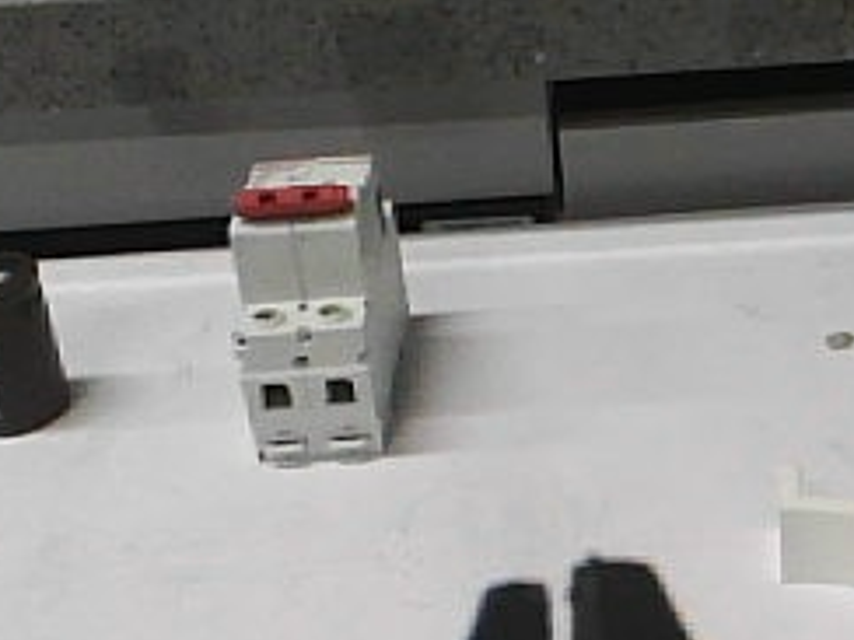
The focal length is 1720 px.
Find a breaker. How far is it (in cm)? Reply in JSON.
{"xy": [309, 232], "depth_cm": 46.2}
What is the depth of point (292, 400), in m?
0.468
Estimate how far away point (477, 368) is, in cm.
51.4
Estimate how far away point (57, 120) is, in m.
0.582
